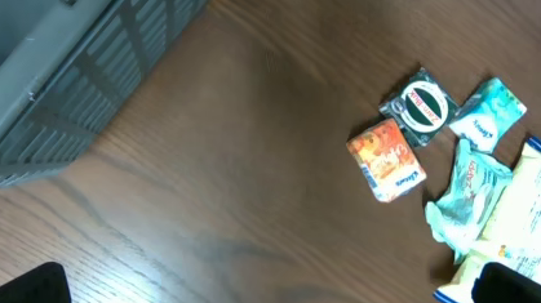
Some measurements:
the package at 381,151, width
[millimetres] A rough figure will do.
54 millimeters

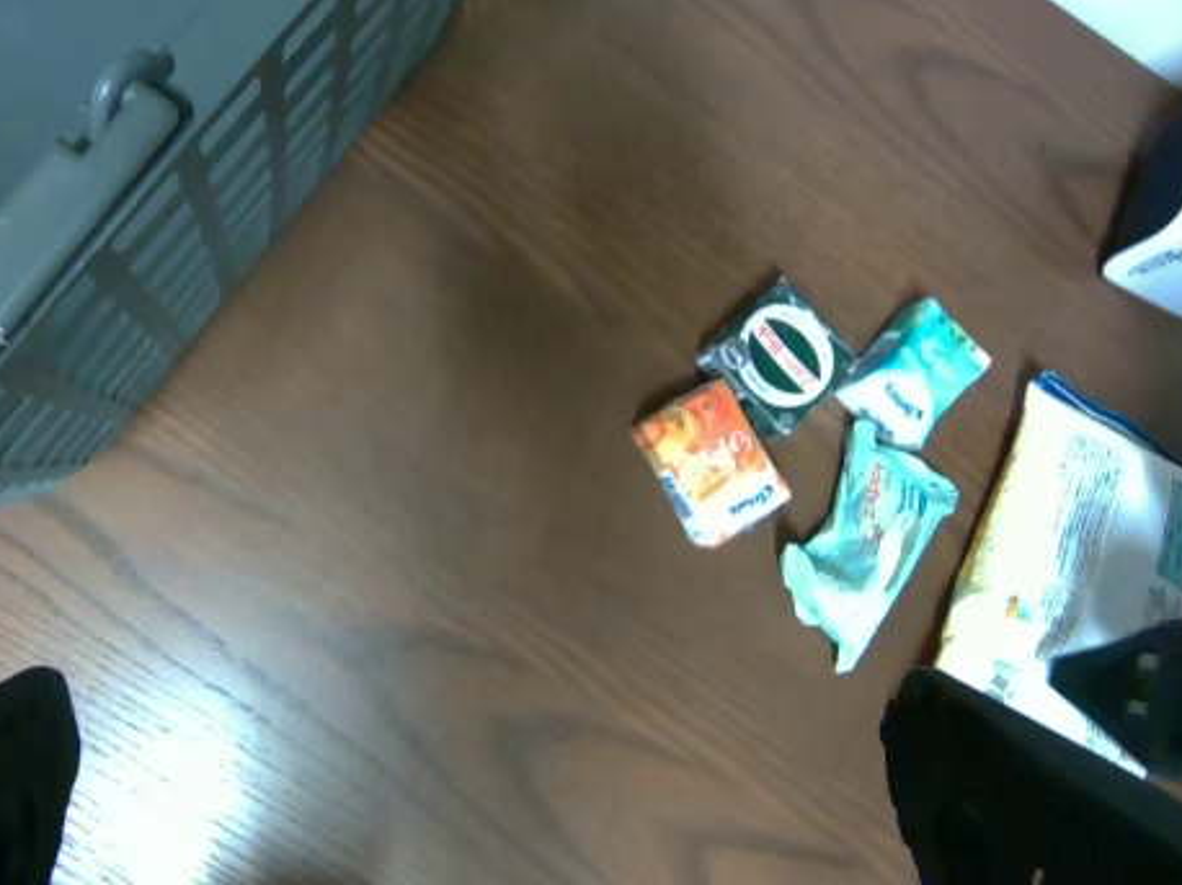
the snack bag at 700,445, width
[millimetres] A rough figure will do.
53 millimeters

